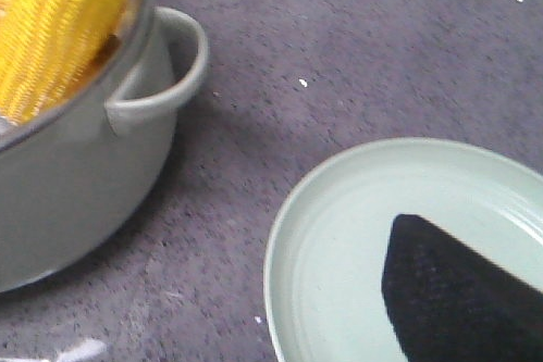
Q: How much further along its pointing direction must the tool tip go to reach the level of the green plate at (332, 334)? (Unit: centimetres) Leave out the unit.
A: 12.8
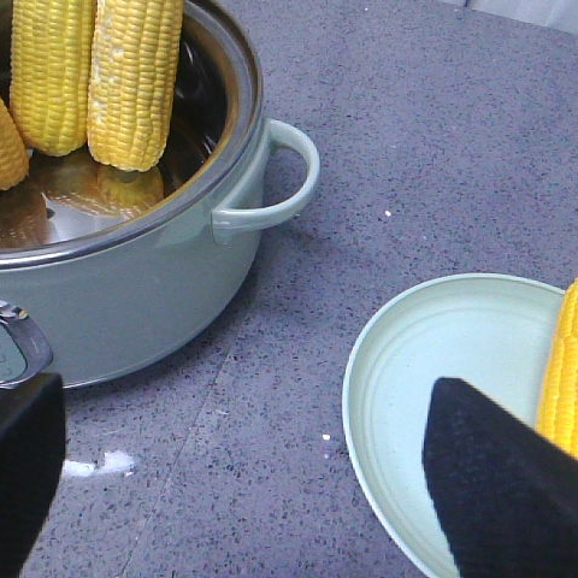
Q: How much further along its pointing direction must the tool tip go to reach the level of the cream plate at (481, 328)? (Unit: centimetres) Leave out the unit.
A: 23.2
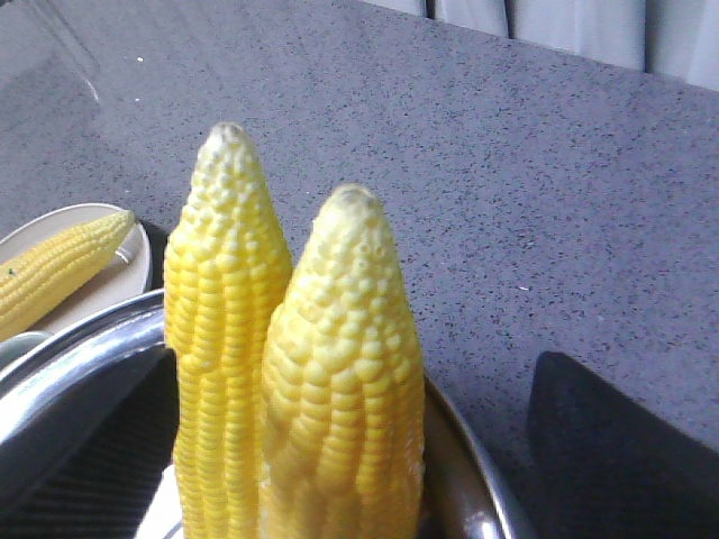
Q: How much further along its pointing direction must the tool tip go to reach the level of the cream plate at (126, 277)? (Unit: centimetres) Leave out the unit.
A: 30.0
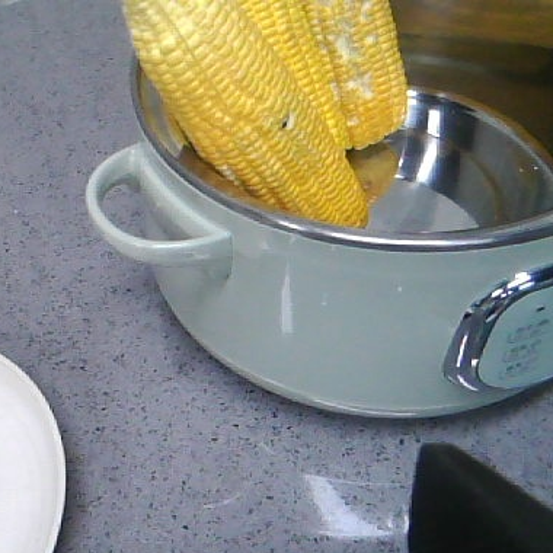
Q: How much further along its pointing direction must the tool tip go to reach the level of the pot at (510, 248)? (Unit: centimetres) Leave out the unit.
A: 14.1
